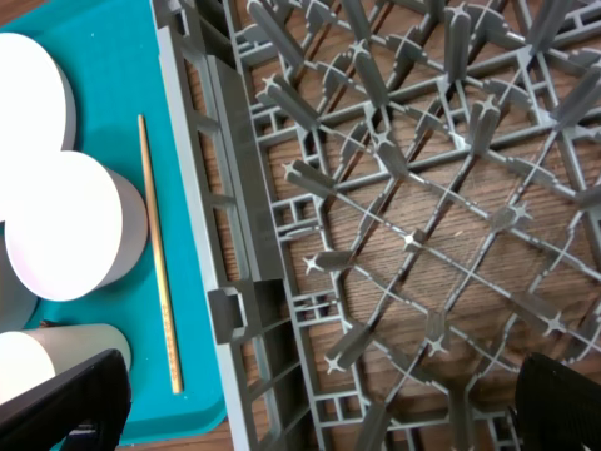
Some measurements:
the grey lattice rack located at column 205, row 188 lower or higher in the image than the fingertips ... Higher
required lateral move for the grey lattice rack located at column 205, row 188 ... Left
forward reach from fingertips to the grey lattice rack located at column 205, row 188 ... 15 centimetres
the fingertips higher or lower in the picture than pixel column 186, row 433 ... Higher
